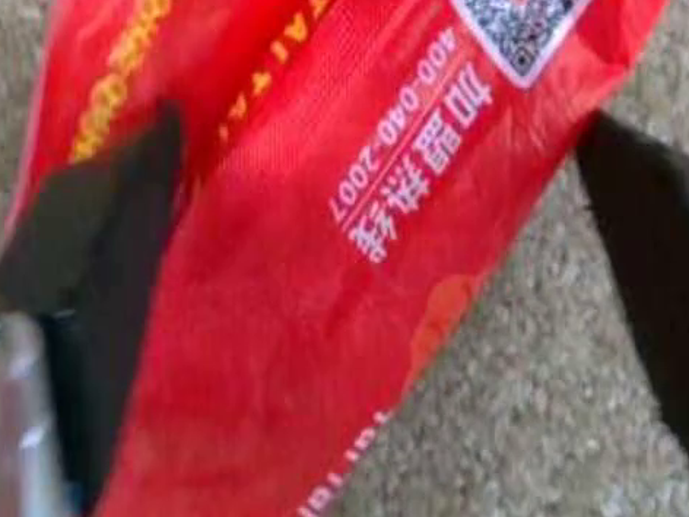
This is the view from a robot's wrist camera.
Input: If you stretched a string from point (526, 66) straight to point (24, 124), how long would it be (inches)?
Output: ~3.6 inches
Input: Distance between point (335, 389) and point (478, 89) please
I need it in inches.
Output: ~1.7 inches
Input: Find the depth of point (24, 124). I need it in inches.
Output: ~5.1 inches
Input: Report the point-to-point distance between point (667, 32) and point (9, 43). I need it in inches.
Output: ~4.8 inches
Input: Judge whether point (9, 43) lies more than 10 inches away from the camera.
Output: No
